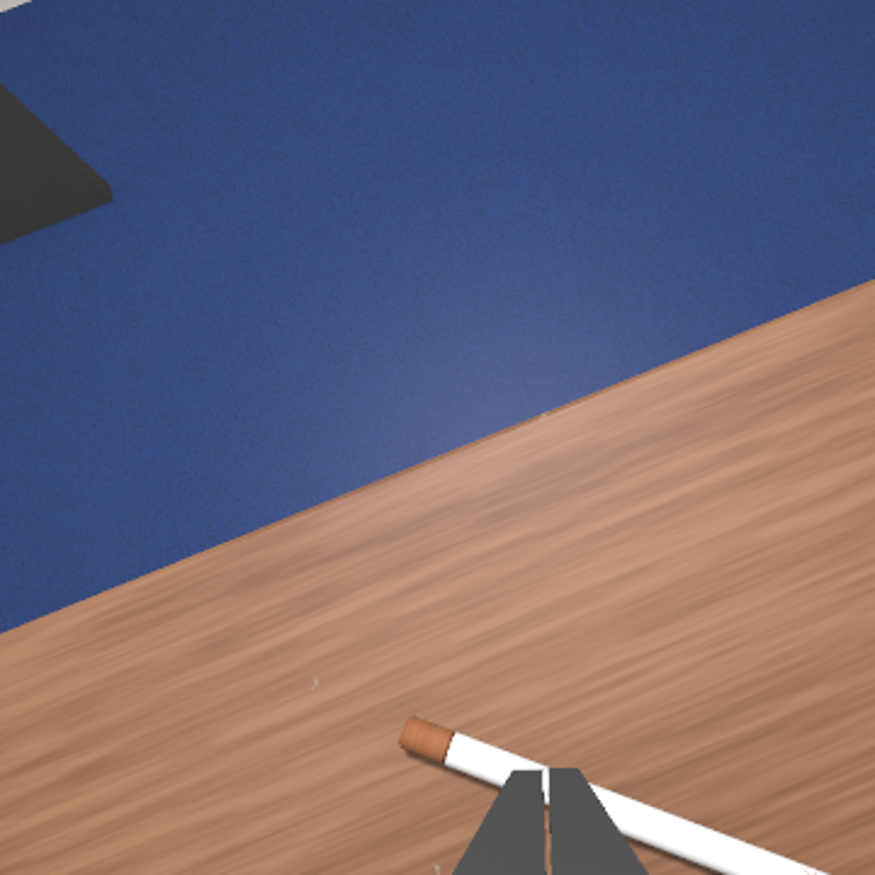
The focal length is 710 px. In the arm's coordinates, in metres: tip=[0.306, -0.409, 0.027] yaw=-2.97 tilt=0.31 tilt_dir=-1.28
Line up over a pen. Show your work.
Pen: pixel (623, 808)
Spot straight below the gripper: (553, 735)
Error right in the image ≈ 0.019 m
Error up in the image ≈ -0.018 m
Image right, in the arm's axes = (cos(yaw), sin(yaw)) = (cos(-2.97), sin(-2.97)) = (-0.985, -0.171)
Image up, in the arm's axes = (-sin(yaw), cos(yaw)) = (0.171, -0.985)
Move = error right * image right + error up * image up = 0.019 * (-0.985, -0.171) + (-0.018) * (0.171, -0.985) = (-0.022, 0.014) m
Goal = tip + move = (0.306, -0.409) + (-0.022, 0.014) = (0.284, -0.395) m
Distance to move = sqrt((-0.022)^2 + 0.014^2) = 0.026 m
Lined up before moving (within 0.02 m)? 0.026 >= 0.02, so no
